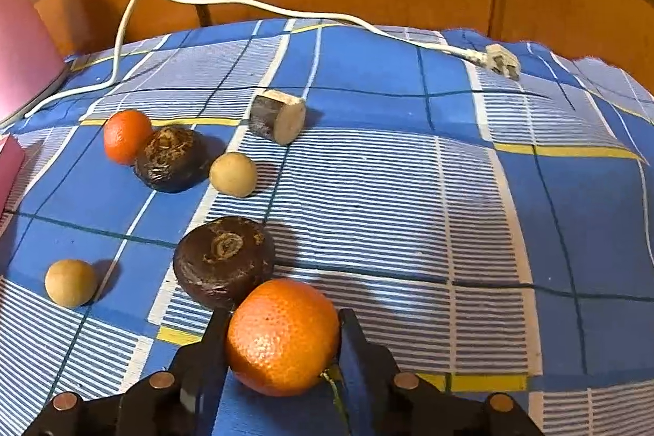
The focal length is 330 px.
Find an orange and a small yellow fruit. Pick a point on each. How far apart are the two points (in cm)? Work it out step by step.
Orange: at (285, 330), depth: about 9.5 cm
Small yellow fruit: at (231, 172), depth: about 17.0 cm
Gap in the image plane: about 6.5 cm
Depth gap = 17.0 - 9.5 = 7.5 cm
Total distance = sqrt(gap in the image plane^2 + depth gap^2) = sqrt(6.5^2 + 7.5^2) = 9.9 cm
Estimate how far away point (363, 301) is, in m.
0.137
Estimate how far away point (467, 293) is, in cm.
13.0
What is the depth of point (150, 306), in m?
0.145
